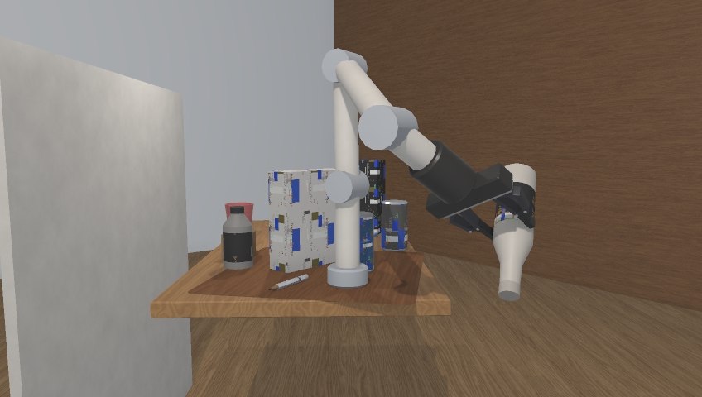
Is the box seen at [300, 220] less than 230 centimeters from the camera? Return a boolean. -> True
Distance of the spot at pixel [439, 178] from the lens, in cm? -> 71.7
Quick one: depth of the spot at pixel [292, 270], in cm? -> 107.7
